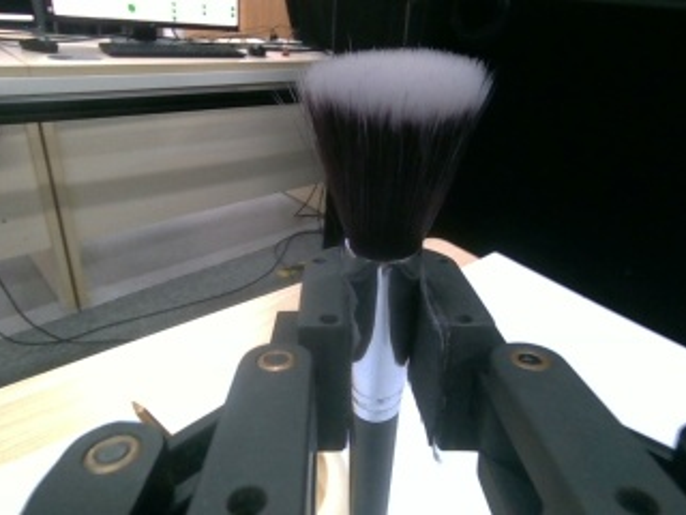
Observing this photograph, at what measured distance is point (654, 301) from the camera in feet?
3.581

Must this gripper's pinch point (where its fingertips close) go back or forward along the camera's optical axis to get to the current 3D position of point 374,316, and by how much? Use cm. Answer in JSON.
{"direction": "back", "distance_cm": 2.1}

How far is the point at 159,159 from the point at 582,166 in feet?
3.859

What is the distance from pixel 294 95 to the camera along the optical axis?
3.892ft

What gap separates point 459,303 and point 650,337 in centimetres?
53.7

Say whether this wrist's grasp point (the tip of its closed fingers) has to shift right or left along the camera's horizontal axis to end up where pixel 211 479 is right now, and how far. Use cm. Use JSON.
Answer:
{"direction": "left", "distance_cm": 2.2}

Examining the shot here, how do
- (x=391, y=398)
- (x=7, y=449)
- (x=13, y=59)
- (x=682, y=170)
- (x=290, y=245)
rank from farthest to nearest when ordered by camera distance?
(x=290, y=245) > (x=13, y=59) > (x=682, y=170) > (x=7, y=449) > (x=391, y=398)

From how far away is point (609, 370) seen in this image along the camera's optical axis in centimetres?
45.4

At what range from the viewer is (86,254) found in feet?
4.954

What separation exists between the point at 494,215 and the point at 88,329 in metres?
1.258

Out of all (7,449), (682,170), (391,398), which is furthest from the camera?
(682,170)

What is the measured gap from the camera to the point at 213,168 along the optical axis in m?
1.556

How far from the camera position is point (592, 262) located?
116.9 cm

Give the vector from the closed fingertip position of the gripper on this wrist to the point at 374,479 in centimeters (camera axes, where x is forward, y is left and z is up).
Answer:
(0.6, 0.0, -5.0)

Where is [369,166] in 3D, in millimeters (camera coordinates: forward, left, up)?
(78, -4, 15)

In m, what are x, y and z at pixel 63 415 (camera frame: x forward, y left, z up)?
(0.355, 0.219, -0.123)

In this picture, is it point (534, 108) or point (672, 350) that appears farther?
point (534, 108)

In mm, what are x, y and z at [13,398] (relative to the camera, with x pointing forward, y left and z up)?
(362, 264, -113)

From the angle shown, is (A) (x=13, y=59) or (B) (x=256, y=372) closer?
(B) (x=256, y=372)

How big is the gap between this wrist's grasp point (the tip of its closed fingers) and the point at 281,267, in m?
1.766

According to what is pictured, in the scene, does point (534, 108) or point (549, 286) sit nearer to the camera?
point (549, 286)

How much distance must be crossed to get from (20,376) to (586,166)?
60.57 inches

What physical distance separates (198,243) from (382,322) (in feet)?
5.919

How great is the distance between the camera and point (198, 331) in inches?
18.09

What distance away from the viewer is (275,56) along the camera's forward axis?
5.358ft

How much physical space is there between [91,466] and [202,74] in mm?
1452

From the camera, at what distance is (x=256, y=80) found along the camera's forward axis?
4.573ft
